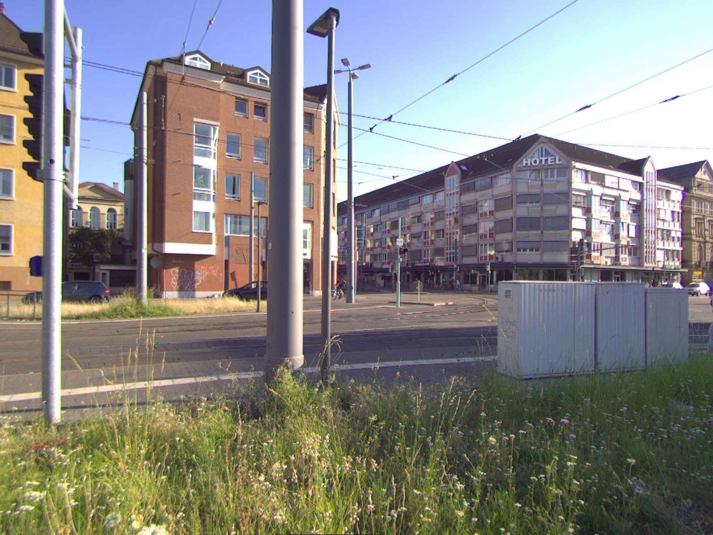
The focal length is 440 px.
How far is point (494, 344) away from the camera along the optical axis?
5386 mm

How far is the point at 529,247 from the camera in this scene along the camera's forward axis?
194 ft

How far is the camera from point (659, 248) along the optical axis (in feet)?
233

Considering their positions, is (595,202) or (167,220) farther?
(595,202)

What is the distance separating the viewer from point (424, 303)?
2326cm

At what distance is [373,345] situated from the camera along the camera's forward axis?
8.82 m

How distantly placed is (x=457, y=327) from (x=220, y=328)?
671 centimetres

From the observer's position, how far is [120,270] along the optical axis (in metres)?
42.4

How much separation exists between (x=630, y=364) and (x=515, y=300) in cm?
191

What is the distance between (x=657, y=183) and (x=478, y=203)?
2944 centimetres

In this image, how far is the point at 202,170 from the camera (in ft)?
116

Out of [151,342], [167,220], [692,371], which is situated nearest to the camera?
[692,371]

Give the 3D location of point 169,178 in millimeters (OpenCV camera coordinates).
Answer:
(-13959, -6368, 31923)

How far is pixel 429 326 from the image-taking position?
1265 cm

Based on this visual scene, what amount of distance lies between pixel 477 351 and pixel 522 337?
3.25 meters

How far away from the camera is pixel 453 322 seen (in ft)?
46.3

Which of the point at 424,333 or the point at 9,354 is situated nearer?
the point at 9,354

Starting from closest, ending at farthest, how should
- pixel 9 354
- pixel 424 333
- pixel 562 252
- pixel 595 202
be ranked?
pixel 9 354
pixel 424 333
pixel 562 252
pixel 595 202

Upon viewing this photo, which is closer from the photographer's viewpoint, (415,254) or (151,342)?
(151,342)

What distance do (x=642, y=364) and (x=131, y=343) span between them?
28.3 ft

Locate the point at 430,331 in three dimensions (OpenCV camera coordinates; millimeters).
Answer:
(1909, 1594, 11528)

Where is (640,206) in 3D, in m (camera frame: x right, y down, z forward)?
(41.79, -8.71, 67.40)

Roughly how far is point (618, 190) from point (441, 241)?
25214 mm
